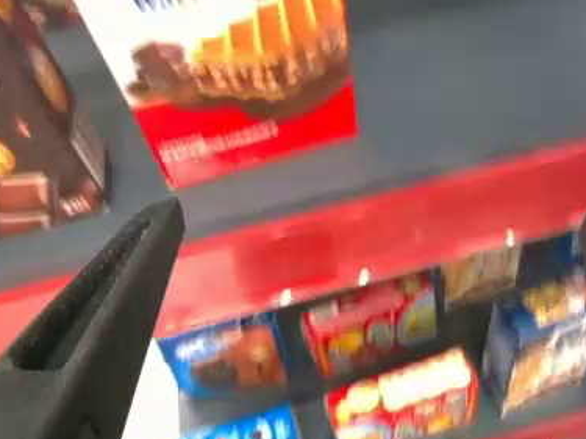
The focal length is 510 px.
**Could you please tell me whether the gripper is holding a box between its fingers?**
No, it isn't.

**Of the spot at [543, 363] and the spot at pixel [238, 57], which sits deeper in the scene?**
The spot at [543, 363].

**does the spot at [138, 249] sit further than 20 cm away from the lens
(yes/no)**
No.

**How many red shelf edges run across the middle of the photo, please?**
One.

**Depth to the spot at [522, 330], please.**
~44.7 cm.

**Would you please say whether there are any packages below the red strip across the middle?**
Yes, there are.

